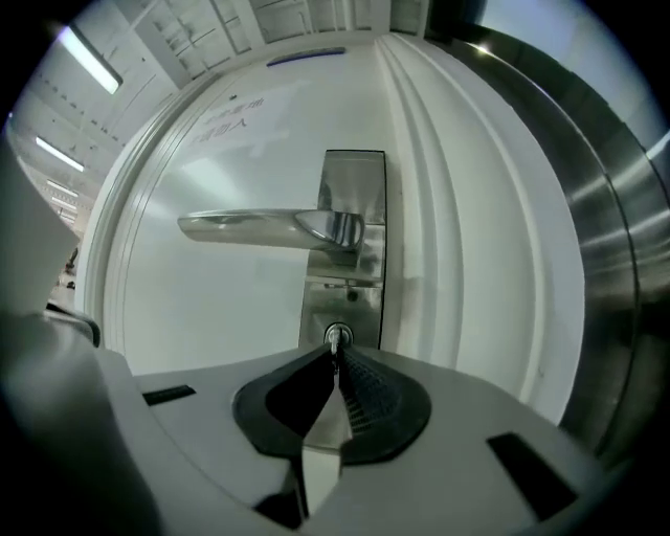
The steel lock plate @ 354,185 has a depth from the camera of 14.5 centimeters.
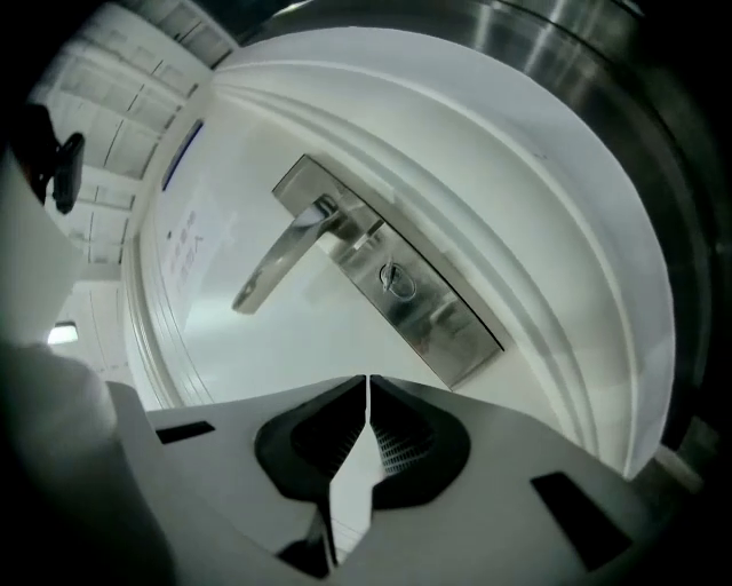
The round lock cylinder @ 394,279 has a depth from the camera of 15.9 centimeters.
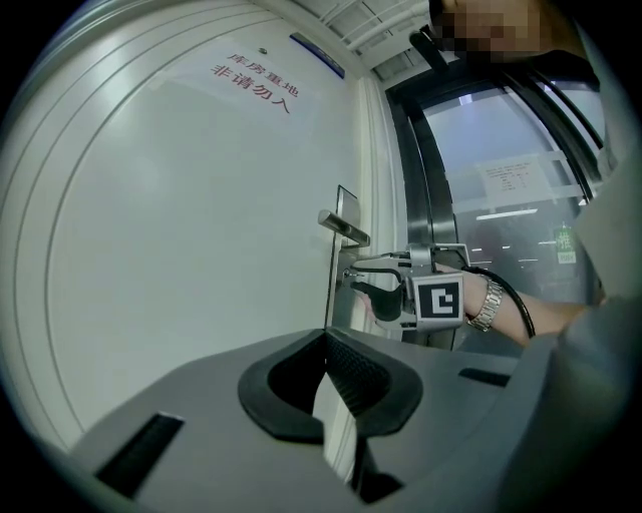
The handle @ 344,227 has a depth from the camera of 22.3 centimeters.
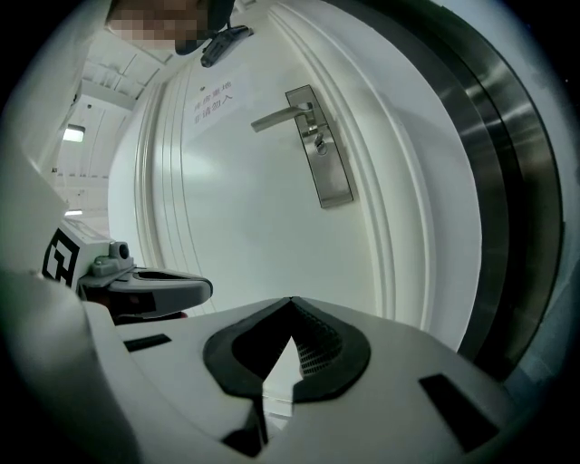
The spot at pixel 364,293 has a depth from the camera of 25.7 centimeters.
